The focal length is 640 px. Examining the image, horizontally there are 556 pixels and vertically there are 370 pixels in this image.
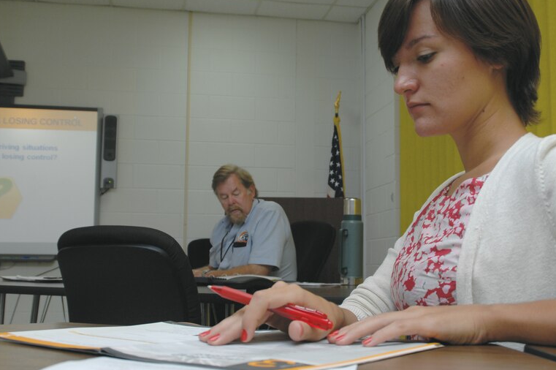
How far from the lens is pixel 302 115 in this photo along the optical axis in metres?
5.45

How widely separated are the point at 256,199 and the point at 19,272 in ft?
6.49

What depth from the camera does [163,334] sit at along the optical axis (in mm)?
805

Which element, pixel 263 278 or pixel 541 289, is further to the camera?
pixel 263 278

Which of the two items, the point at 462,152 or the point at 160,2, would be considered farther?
the point at 160,2

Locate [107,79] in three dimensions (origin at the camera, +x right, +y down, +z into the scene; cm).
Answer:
(-138, -85, 526)

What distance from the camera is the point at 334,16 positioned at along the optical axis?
5.47m

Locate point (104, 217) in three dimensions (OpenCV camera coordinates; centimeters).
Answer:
(-137, 26, 517)

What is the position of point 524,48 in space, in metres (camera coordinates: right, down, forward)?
(0.45, -0.25, 1.15)

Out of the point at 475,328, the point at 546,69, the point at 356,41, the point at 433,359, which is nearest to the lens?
the point at 433,359

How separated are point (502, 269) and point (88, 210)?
449 cm

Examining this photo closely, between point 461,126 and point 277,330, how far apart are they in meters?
0.53

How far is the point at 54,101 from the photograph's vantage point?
5.17m

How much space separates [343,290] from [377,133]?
10.1ft

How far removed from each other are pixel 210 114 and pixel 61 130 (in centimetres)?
116

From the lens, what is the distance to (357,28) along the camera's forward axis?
5594mm

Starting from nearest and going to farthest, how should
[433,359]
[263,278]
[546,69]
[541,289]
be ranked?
[433,359] → [541,289] → [263,278] → [546,69]

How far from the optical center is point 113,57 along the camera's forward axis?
208 inches

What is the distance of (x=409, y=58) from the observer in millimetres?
1169

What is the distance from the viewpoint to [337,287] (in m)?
2.44

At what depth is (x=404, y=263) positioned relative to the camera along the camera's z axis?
44.3 inches

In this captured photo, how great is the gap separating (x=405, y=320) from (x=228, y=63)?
191 inches
